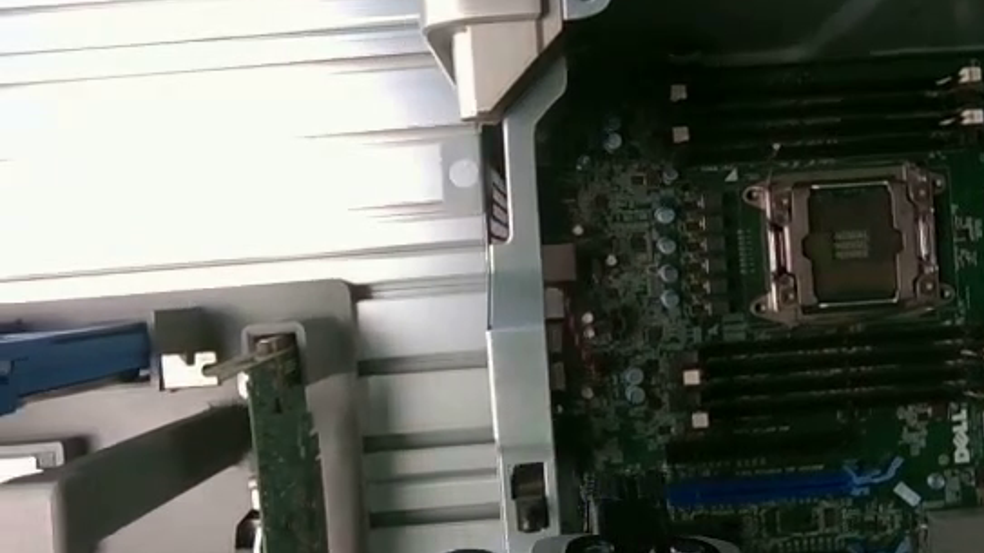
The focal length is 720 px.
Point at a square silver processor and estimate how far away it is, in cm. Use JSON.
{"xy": [852, 231], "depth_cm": 35.3}
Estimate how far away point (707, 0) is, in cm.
26.2
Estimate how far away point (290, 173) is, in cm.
37.3
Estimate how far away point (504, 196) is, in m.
0.221
